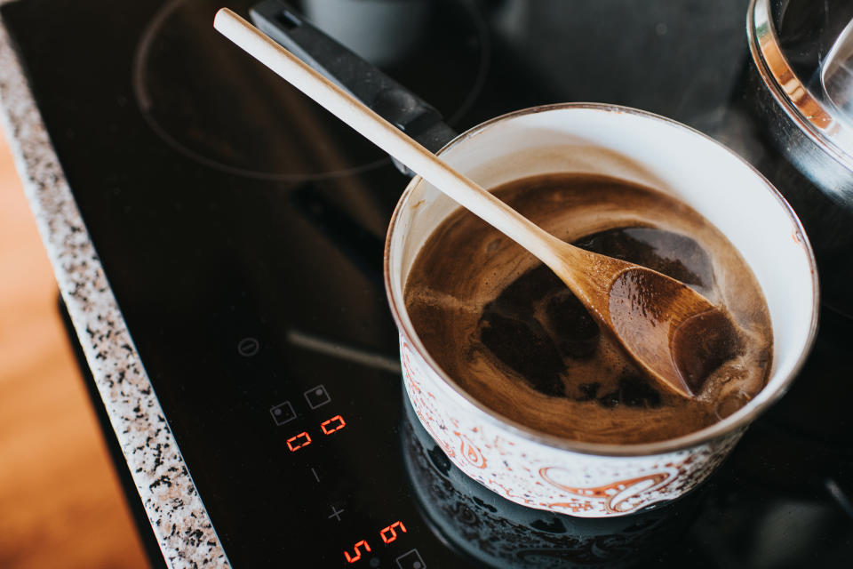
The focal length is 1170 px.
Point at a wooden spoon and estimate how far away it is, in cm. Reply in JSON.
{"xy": [593, 278], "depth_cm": 46.4}
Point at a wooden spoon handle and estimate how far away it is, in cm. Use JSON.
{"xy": [392, 141], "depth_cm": 43.7}
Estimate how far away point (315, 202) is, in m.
0.554
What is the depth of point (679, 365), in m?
0.458
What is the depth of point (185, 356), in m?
0.501
